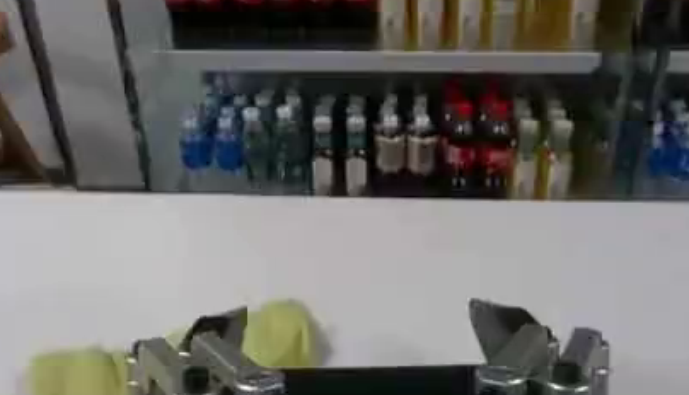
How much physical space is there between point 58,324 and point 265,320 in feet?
0.413

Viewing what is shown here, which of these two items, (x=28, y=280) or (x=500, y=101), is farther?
(x=500, y=101)

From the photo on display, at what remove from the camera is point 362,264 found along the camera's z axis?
0.385m

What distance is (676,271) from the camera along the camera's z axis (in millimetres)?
369

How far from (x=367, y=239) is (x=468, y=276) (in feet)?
0.262

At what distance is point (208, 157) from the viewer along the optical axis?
1.274 m

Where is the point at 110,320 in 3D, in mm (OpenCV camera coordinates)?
(-142, 75, 341)

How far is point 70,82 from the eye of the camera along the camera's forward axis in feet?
6.140

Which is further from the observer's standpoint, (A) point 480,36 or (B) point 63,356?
(A) point 480,36

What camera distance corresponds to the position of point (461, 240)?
0.407 metres

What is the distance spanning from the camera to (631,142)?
107.2 cm

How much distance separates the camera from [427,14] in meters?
1.095

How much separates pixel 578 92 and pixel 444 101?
0.999 ft

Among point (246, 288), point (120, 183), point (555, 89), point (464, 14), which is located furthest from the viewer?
point (120, 183)

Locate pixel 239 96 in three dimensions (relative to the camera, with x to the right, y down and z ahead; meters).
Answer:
(-0.251, -0.243, 1.360)

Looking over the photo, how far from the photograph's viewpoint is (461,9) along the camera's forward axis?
42.56 inches

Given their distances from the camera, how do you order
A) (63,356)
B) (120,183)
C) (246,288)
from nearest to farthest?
(63,356) < (246,288) < (120,183)

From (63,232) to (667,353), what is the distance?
41.7 centimetres

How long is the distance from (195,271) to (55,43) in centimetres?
173.9

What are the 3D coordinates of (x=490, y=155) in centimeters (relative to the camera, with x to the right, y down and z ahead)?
(30.9, -8.8, 119.6)

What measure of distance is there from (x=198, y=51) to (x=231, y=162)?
0.253m

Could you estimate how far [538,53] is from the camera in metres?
1.083

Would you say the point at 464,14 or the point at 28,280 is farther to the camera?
the point at 464,14
